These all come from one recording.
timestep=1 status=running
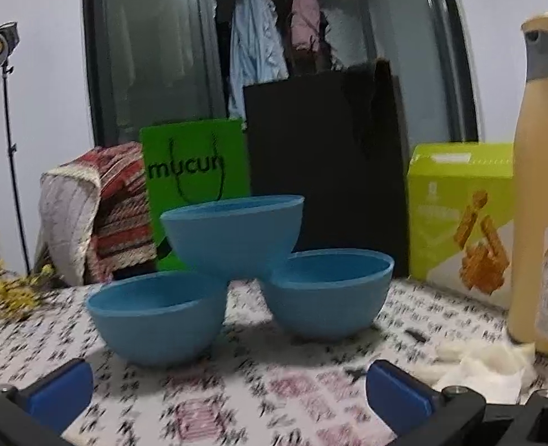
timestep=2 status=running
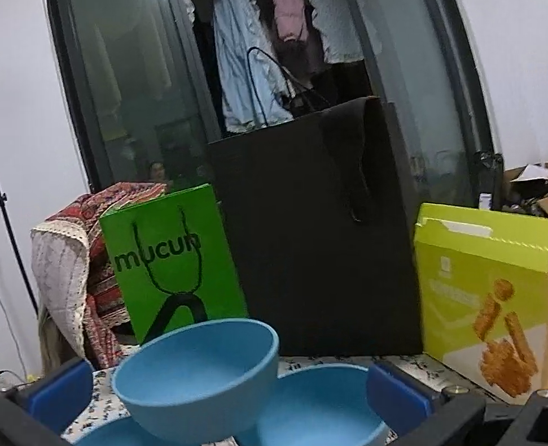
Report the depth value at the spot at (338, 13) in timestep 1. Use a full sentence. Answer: From where the picture was taken, the spot at (338, 13) in timestep 1 is about 2930 millimetres away.
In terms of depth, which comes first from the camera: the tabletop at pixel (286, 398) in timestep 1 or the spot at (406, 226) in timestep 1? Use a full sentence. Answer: Of the tabletop at pixel (286, 398) in timestep 1 and the spot at (406, 226) in timestep 1, the shallower in depth is the tabletop at pixel (286, 398) in timestep 1.
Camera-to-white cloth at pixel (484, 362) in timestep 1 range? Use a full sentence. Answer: The white cloth at pixel (484, 362) in timestep 1 has a depth from the camera of 300 millimetres.
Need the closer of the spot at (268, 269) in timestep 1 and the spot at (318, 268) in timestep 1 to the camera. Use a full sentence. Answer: Weighing the spot at (268, 269) in timestep 1 against the spot at (318, 268) in timestep 1 for camera distance, the nearer is the spot at (268, 269) in timestep 1.
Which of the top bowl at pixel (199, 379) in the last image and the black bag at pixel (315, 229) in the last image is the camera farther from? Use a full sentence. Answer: Out of the top bowl at pixel (199, 379) in the last image and the black bag at pixel (315, 229) in the last image, the one further from the camera is the black bag.
